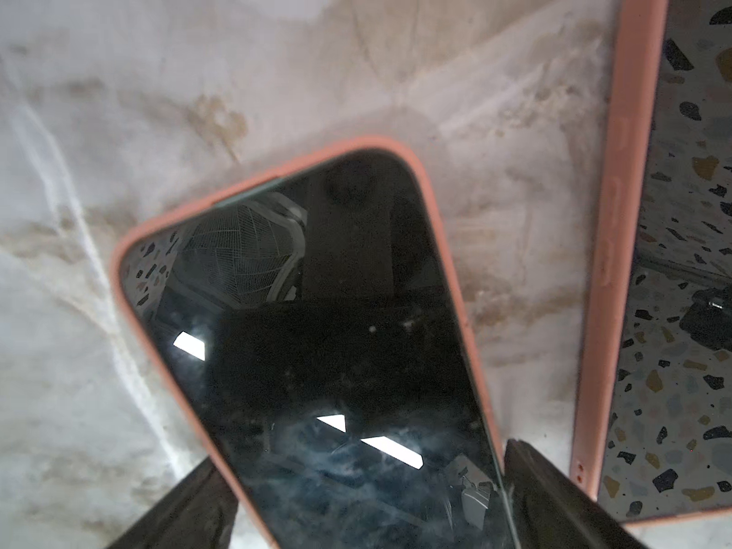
Under 0.17m from the camera, the spot at pixel 256,82?
[a] No
[b] Yes
[b] Yes
distance camera the spot at pixel 722,151
[a] 0.07m
[b] 0.03m
[a] 0.07m
Distance of the spot at pixel 36,266 from the lens?
[a] 0.15m
[b] 0.02m
[c] 0.04m
[d] 0.08m
[d] 0.08m
